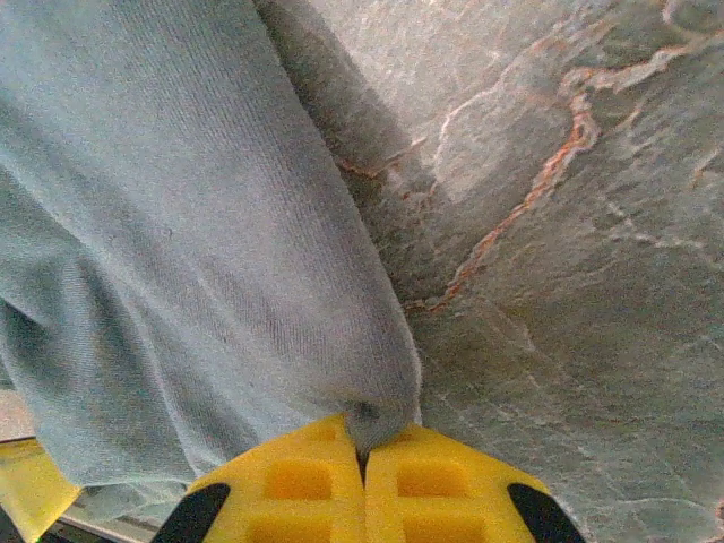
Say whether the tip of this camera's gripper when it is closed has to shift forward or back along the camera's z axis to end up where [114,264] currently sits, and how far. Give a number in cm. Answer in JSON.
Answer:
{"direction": "forward", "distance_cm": 2.8}

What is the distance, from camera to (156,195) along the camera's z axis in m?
0.101

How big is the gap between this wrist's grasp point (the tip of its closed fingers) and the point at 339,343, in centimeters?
2.2

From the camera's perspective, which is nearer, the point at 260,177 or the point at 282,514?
the point at 282,514

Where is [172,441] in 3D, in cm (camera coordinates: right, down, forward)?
(-6.7, 6.0, 15.2)

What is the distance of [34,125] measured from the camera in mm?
110

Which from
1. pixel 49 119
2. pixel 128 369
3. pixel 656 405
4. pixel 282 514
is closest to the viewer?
pixel 282 514

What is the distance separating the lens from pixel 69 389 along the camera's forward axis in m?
0.147

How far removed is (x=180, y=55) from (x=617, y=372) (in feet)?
0.320

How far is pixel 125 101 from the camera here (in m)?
0.090

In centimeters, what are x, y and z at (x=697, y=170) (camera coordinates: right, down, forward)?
(4.6, -1.4, 6.1)

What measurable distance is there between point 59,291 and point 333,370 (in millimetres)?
106

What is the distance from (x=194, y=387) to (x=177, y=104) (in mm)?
87

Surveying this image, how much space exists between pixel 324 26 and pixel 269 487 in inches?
3.04

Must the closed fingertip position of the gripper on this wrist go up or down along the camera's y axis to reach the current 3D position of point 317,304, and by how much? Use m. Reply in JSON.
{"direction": "up", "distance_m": 0.028}

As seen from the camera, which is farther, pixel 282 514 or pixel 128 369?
pixel 128 369

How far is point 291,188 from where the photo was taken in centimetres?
8.1

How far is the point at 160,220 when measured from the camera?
0.350 ft

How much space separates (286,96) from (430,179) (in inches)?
1.21

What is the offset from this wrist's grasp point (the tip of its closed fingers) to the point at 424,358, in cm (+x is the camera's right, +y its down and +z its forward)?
(1.3, -1.5, 0.7)

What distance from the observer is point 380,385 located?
3.37 inches

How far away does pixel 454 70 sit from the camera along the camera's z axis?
71 mm

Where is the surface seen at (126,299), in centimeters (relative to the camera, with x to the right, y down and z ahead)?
(-7.3, 1.0, 13.3)

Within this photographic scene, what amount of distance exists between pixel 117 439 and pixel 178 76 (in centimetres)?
12.8

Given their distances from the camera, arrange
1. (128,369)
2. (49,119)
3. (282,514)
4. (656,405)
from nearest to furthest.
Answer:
(282,514) → (656,405) → (49,119) → (128,369)

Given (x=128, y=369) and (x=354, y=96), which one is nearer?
(x=354, y=96)

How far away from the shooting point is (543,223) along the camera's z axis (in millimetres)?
74
